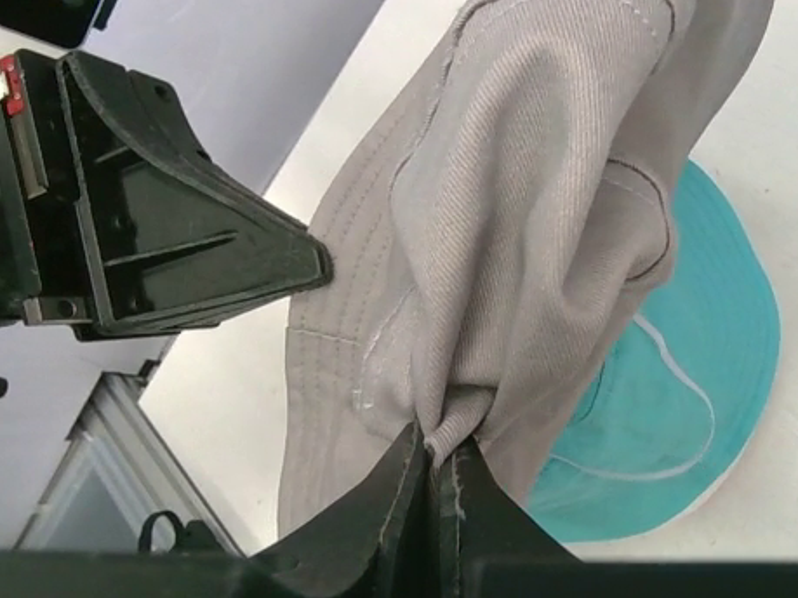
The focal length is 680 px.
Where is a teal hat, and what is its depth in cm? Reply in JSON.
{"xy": [665, 419], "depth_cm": 33.2}
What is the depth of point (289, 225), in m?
0.233
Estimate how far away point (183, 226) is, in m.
0.241
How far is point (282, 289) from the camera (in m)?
0.234
